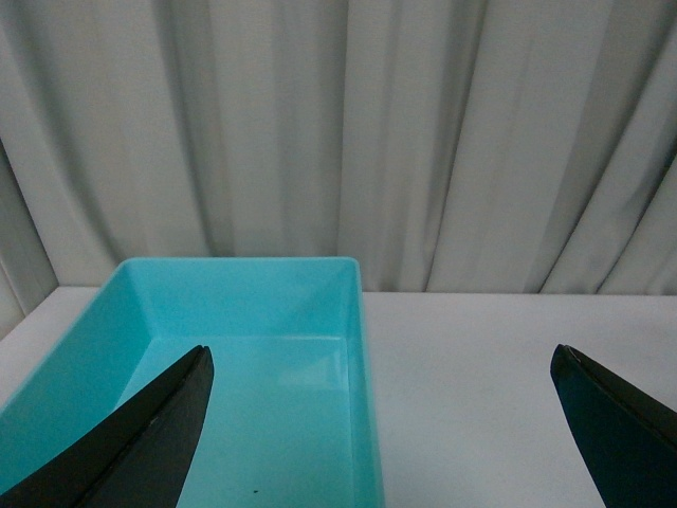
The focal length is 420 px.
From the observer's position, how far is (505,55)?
1.290ft

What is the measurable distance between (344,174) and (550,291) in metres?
0.333

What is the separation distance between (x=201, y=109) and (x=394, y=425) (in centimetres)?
36.5

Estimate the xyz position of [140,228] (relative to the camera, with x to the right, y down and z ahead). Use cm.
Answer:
(-23.4, -3.8, 49.6)

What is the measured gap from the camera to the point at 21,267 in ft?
1.636

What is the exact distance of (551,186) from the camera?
46.8 centimetres

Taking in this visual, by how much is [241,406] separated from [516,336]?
0.324m

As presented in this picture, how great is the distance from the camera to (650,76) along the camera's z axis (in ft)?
1.353

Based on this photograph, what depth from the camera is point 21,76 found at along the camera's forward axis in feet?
1.297

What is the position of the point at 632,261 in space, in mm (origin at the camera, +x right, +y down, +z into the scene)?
(376, 2, 535)

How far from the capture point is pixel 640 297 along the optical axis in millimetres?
574

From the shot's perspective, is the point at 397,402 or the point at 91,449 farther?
the point at 397,402

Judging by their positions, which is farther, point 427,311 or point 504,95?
point 427,311

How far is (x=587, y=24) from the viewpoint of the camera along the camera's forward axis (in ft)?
1.256

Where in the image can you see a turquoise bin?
(244, 302)

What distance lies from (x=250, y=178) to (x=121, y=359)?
22.3cm

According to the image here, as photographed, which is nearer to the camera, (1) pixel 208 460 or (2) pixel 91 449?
(2) pixel 91 449

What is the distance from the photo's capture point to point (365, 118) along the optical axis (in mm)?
420
